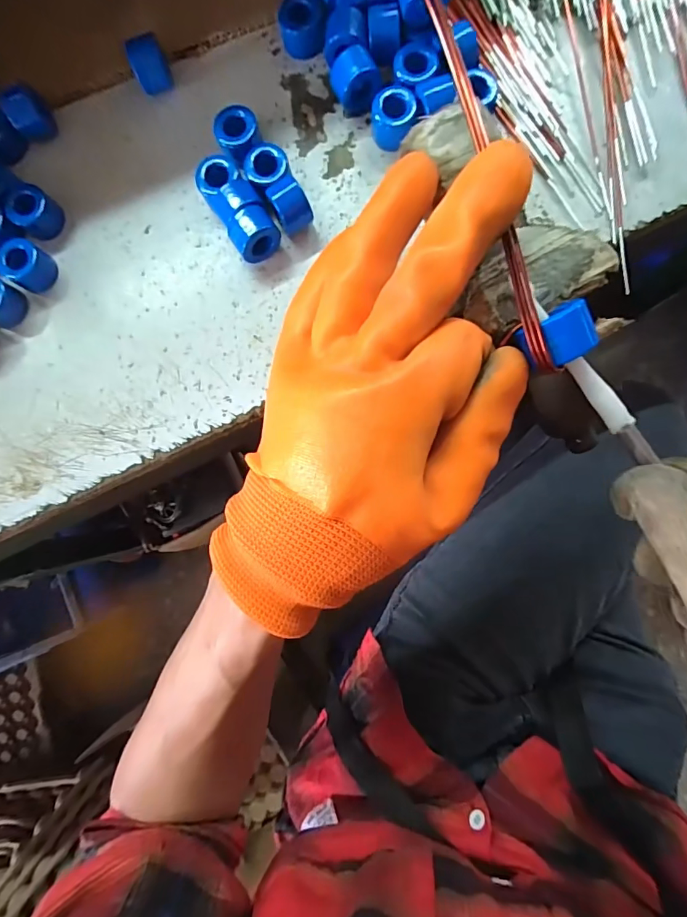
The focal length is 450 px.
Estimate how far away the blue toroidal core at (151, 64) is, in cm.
28.6
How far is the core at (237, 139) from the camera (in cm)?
28.4
